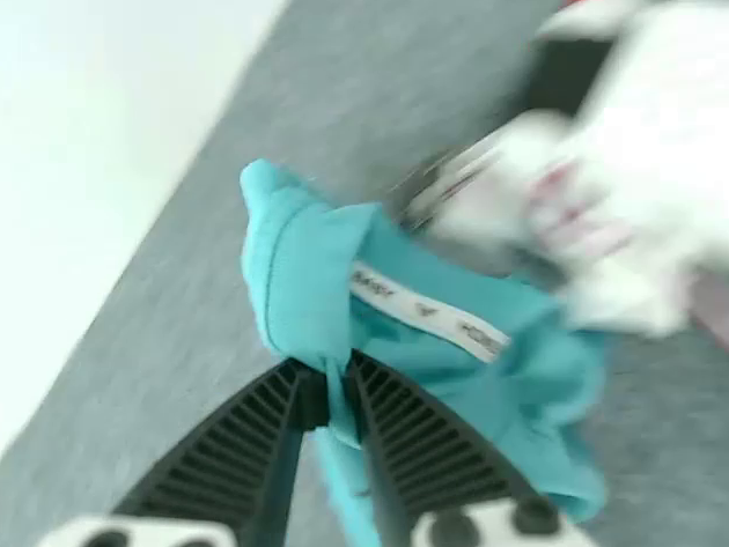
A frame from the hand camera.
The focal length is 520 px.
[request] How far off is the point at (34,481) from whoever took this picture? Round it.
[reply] approximately 17 inches
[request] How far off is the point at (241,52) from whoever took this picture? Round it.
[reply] approximately 19 inches
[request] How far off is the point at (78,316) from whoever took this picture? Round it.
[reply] approximately 18 inches
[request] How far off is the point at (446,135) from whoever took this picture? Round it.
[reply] approximately 16 inches
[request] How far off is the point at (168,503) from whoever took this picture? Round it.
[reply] approximately 3 inches
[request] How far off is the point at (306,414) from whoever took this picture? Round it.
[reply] approximately 5 inches
